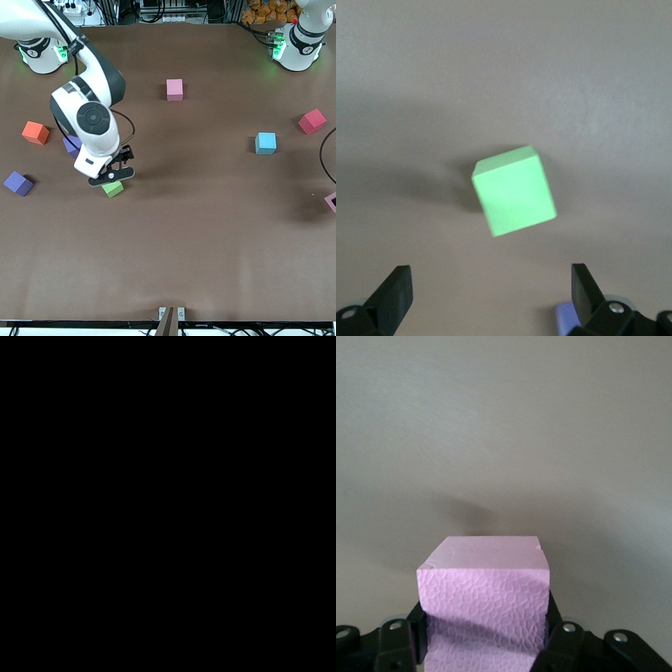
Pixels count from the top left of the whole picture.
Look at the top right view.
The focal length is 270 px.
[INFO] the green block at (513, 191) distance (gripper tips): 79 mm.
